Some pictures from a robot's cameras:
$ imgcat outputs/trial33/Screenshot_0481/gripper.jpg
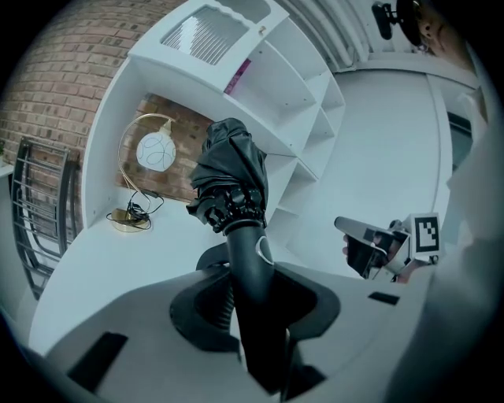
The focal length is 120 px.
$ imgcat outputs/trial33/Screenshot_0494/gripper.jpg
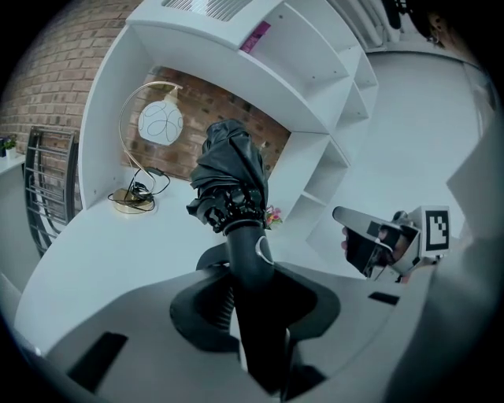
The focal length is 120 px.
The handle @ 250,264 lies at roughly 86mm from the camera.
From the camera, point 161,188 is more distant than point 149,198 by 78mm.
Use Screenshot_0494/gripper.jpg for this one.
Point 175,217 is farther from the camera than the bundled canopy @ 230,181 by 265mm.
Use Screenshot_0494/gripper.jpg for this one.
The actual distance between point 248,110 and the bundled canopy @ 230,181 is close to 600mm.
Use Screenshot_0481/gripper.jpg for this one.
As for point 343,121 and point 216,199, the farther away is point 343,121.
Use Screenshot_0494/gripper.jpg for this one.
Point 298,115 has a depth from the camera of 367mm.
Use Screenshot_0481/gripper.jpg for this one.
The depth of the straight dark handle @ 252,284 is 82mm.
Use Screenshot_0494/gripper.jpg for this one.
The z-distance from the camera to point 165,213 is 359mm.
